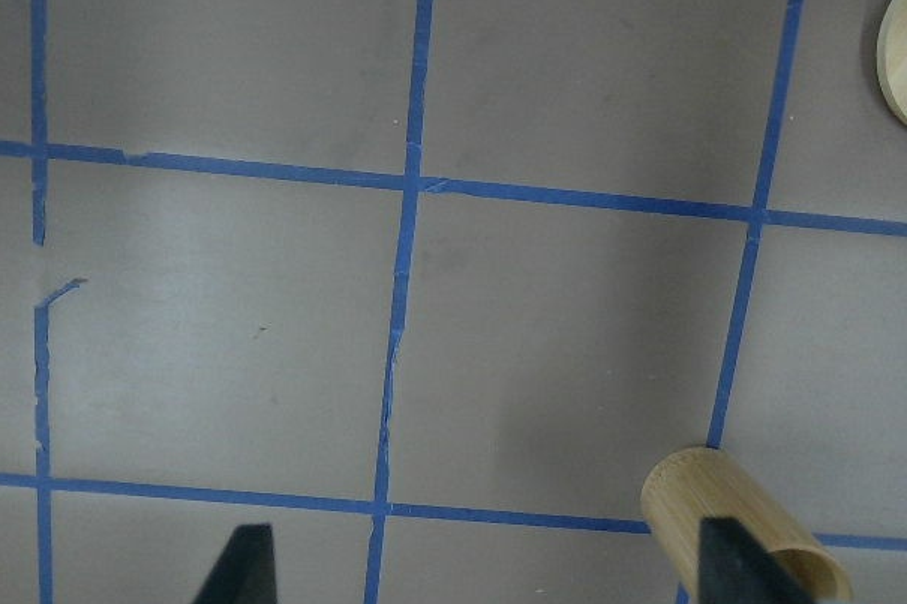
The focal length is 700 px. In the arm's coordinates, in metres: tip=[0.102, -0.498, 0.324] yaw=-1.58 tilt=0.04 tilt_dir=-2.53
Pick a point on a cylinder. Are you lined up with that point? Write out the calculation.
Cylinder: pixel (703, 492)
Going straight down, the gripper lands at: (438, 301)
Offset right in the picture ≈ 0.170 m
Offset up in the picture ≈ -0.121 m
Picture right, in the arm's axes = (cos(yaw), sin(yaw)) = (cos(-1.58), sin(-1.58)) = (-0.009, -1.000)
Picture up, in the arm's axes = (-sin(yaw), cos(yaw)) = (1.000, -0.009)
Move = offset right × picture right + offset up × picture up = 0.170 × (-0.009, -1.000) + (-0.121) × (1.000, -0.009) = (-0.123, -0.169) m
Goal = tip + move = (0.102, -0.498) + (-0.123, -0.169) = (-0.021, -0.667) m
Distance to move = √((-0.123)² + (-0.169)²) = 0.209 m
Lined up (within 0.02 m)? 0.209 ≥ 0.02, so no
